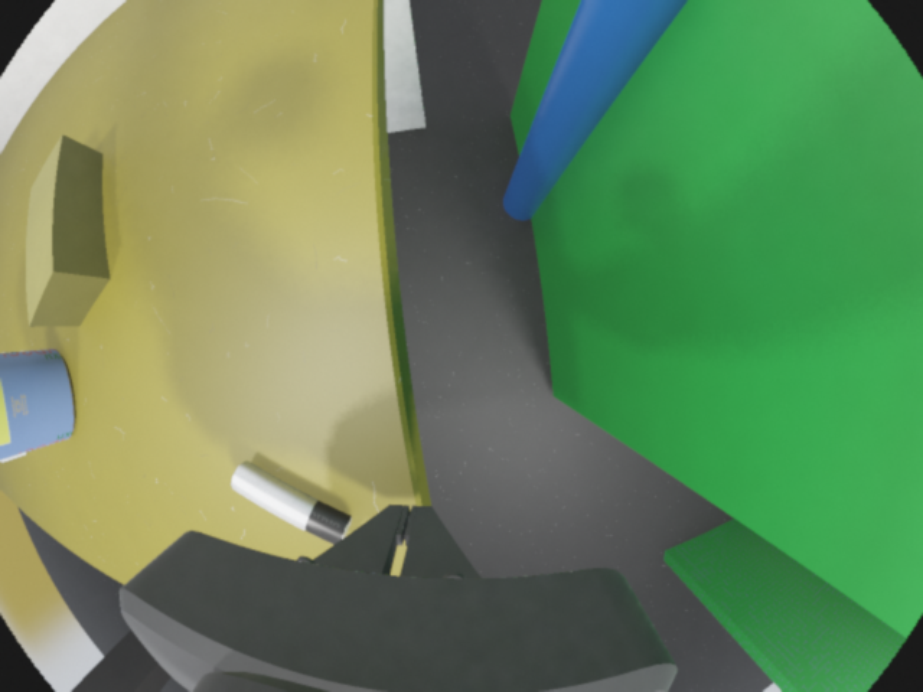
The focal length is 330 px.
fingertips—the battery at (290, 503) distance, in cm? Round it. around 5 centimeters
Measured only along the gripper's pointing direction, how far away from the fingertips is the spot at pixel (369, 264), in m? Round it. around 0.01 meters
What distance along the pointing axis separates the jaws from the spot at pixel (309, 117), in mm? around 13 millimeters
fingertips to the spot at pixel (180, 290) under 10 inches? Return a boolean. true
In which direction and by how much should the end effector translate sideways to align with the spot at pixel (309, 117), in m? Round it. 0.05 meters left
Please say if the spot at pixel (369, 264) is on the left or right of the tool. left
